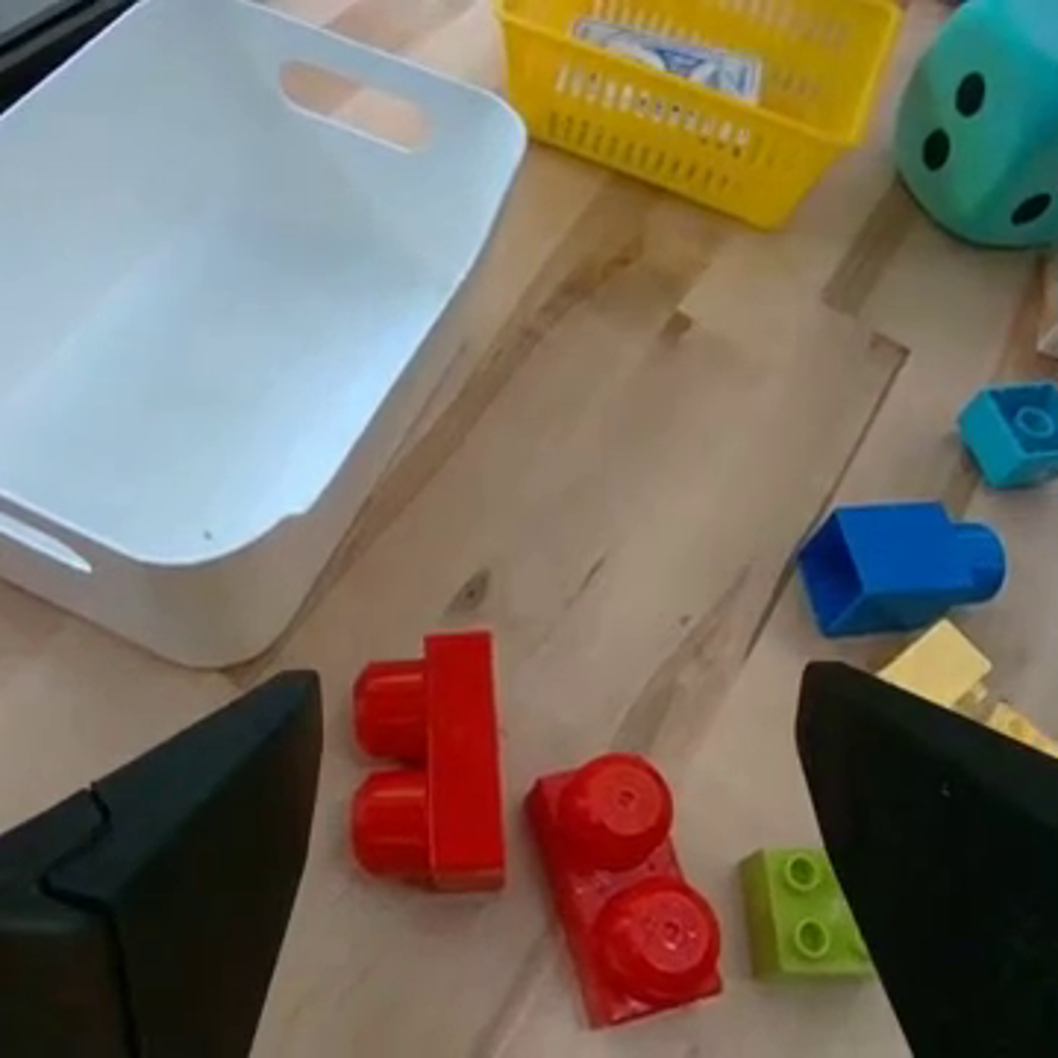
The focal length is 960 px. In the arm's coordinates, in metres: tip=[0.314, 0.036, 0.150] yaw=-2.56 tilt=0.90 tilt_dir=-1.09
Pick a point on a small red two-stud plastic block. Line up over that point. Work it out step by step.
Small red two-stud plastic block: at (424, 812)
Where the gripper would land: (439, 935)
Offset right in the picture ≈ -0.007 m
Offset up in the picture ≈ 0.025 m
Picture right, in the arm's axes = (cos(yaw), sin(yaw)) = (cos(-2.56), sin(-2.56)) = (-0.836, -0.549)
Picture up, in the arm's axes = (-sin(yaw), cos(yaw)) = (0.549, -0.836)
Move = offset right * picture right + offset up * picture up = -0.007 * (-0.836, -0.549) + 0.025 * (0.549, -0.836) = (0.020, -0.017) m
Goal = tip + move = (0.314, 0.036) + (0.020, -0.017) = (0.334, 0.019) m
Length of the move = sqrt(0.020^2 + (-0.017)^2) = 0.026 m
Already lined up (within 0.02 m)? 0.026 >= 0.02, so no
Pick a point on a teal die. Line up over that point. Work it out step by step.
Teal die: at (1044, 104)
Where the gripper would land: (439, 935)
Offset right in the picture ≈ 0.225 m
Offset up in the picture ≈ 0.293 m
Picture right, in the arm's axes = (cos(yaw), sin(yaw)) = (cos(-2.56), sin(-2.56)) = (-0.836, -0.549)
Picture up, in the arm's axes = (-sin(yaw), cos(yaw)) = (0.549, -0.836)
Move = offset right * picture right + offset up * picture up = 0.225 * (-0.836, -0.549) + 0.293 * (0.549, -0.836) = (-0.027, -0.368) m
Goal = tip + move = (0.314, 0.036) + (-0.027, -0.368) = (0.287, -0.332) m
Length of the move = sqrt((-0.027)^2 + (-0.368)^2) = 0.369 m
Already lined up (within 0.02 m)? 0.369 >= 0.02, so no
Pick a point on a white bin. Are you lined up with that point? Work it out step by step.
White bin: at (110, 348)
Where the gripper would land: (439, 935)
Offset right in the picture ≈ -0.119 m
Offset up in the picture ≈ 0.190 m
Picture right, in the arm's axes = (cos(yaw), sin(yaw)) = (cos(-2.56), sin(-2.56)) = (-0.836, -0.549)
Picture up, in the arm's axes = (-sin(yaw), cos(yaw)) = (0.549, -0.836)
Move = offset right * picture right + offset up * picture up = -0.119 * (-0.836, -0.549) + 0.190 * (0.549, -0.836) = (0.204, -0.094) m
Goal = tip + move = (0.314, 0.036) + (0.204, -0.094) = (0.518, -0.058) m
Length of the move = sqrt(0.204^2 + (-0.094)^2) = 0.225 m
Lined up (within 0.02 m)? 0.225 >= 0.02, so no
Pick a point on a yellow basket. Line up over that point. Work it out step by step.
Yellow basket: at (718, 148)
Where the gripper would land: (439, 935)
Offset right in the picture ≈ 0.104 m
Offset up in the picture ≈ 0.289 m
Picture right, in the arm's axes = (cos(yaw), sin(yaw)) = (cos(-2.56), sin(-2.56)) = (-0.836, -0.549)
Picture up, in the arm's axes = (-sin(yaw), cos(yaw)) = (0.549, -0.836)
Move = offset right * picture right + offset up * picture up = 0.104 * (-0.836, -0.549) + 0.289 * (0.549, -0.836) = (0.072, -0.299) m
Goal = tip + move = (0.314, 0.036) + (0.072, -0.299) = (0.386, -0.263) m
Length of the move = sqrt(0.072^2 + (-0.299)^2) = 0.308 m
Already lined up (within 0.02 m)? 0.308 >= 0.02, so no
